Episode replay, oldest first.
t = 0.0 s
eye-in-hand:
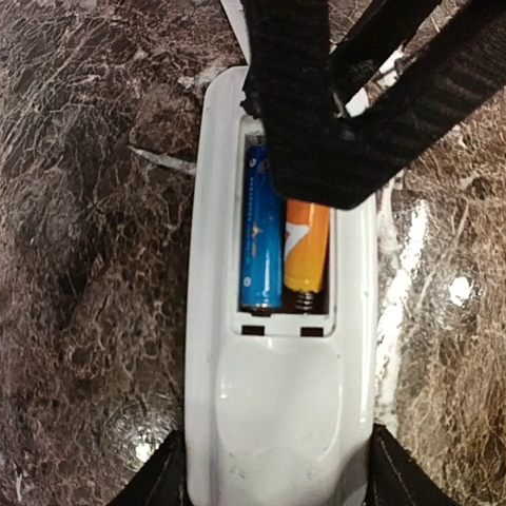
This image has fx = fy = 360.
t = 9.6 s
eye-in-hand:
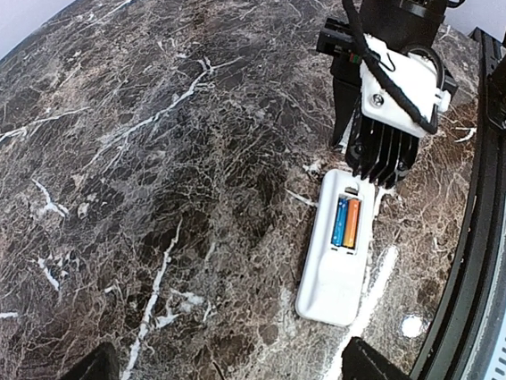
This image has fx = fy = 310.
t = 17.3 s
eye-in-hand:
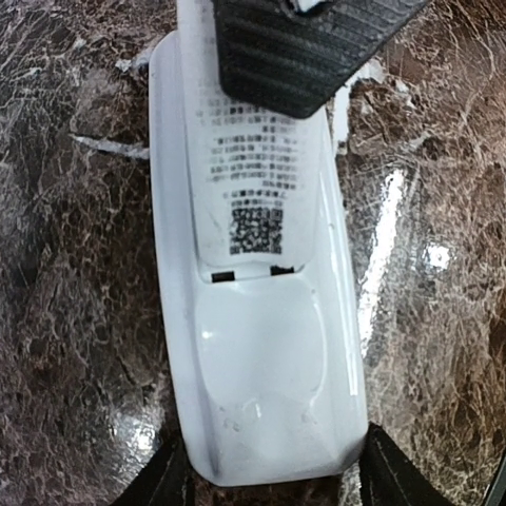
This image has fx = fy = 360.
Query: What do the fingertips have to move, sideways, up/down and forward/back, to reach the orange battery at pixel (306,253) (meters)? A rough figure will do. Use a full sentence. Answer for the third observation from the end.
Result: To touch the orange battery at pixel (306,253), the robot must shift its gripper 0.01 m right, 0.05 m up and 0.02 m forward.
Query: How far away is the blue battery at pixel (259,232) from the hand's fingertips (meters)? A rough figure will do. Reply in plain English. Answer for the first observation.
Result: Straight-line range from the fingertips to the blue battery at pixel (259,232): 0.06 m.
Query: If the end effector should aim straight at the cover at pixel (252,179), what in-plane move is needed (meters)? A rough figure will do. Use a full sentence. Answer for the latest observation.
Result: Before approaching the cover at pixel (252,179), the arm must first move 0.01 m left and 0.07 m up.
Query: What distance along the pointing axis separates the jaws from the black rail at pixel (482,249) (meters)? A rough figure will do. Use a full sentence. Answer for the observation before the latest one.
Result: Looking down the gripper's axis, the fingertips are behind the black rail at pixel (482,249) by 0.13 m.
